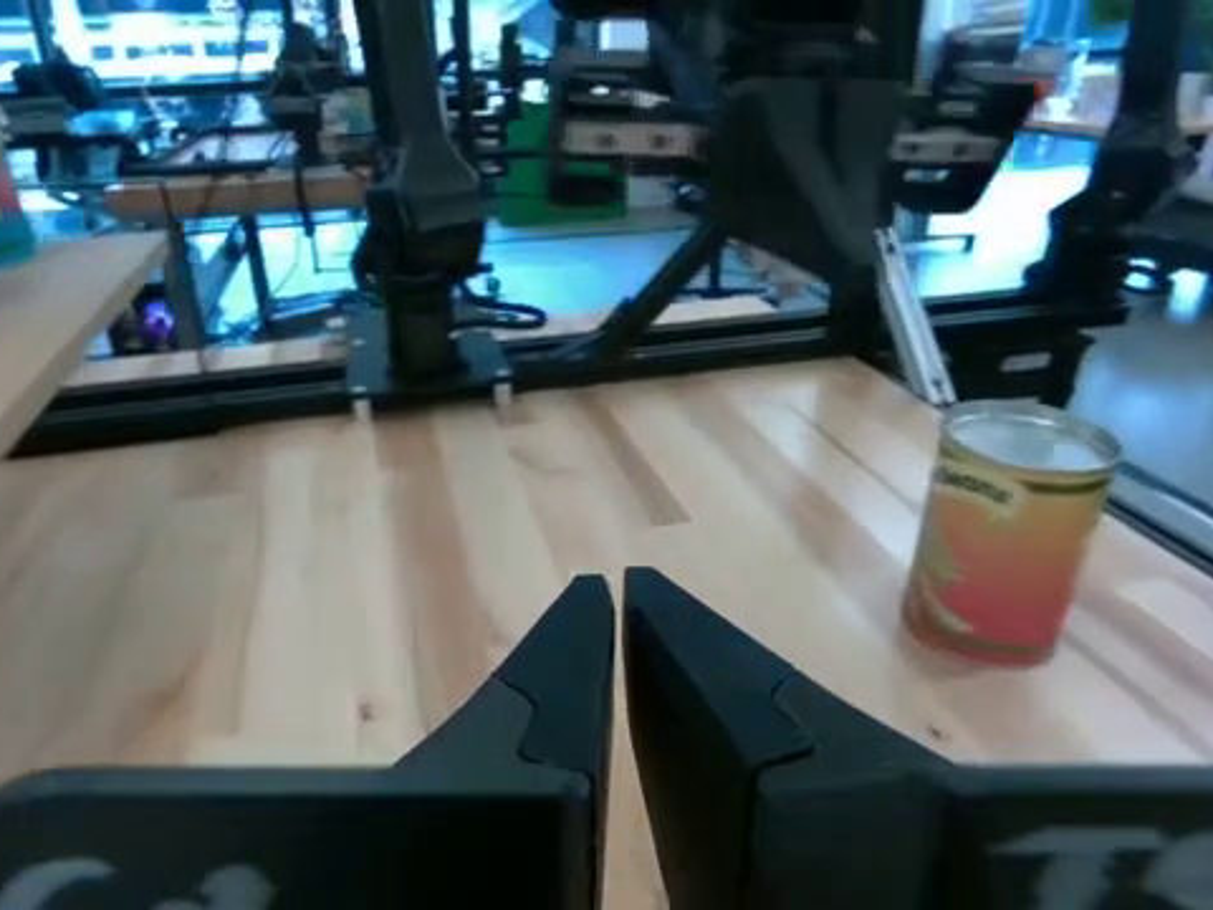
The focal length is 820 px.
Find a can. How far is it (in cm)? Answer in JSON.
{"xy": [1024, 466], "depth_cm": 32.0}
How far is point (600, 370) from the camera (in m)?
0.667
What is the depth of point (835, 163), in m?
0.279
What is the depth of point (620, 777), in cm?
31.7
